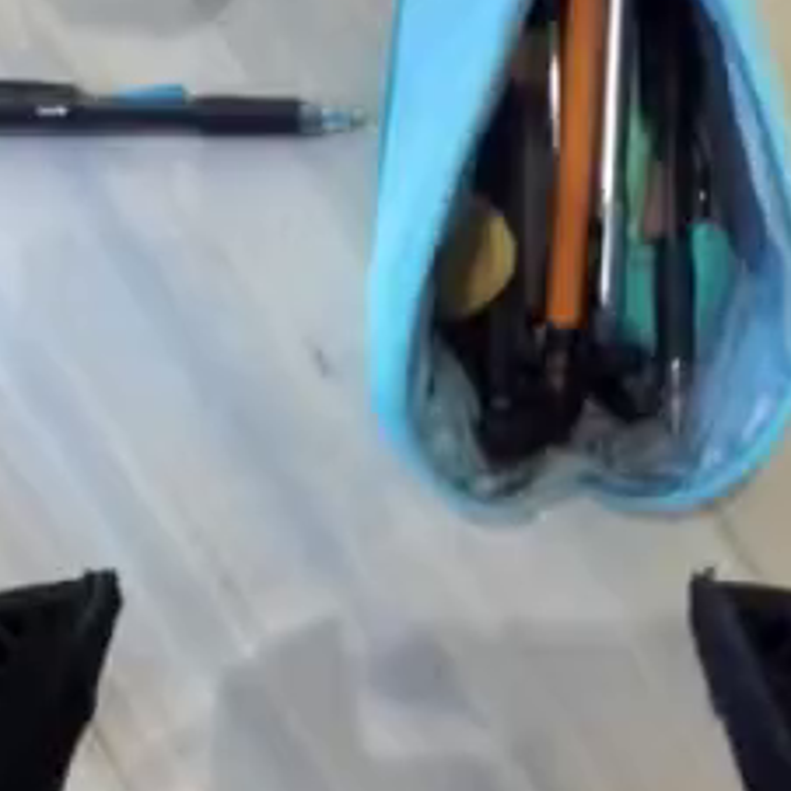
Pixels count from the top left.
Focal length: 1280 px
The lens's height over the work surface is 402 mm.
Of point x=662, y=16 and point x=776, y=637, point x=662, y=16 is lower.
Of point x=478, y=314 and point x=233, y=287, point x=478, y=314 is higher.
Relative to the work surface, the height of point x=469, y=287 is 33 mm.
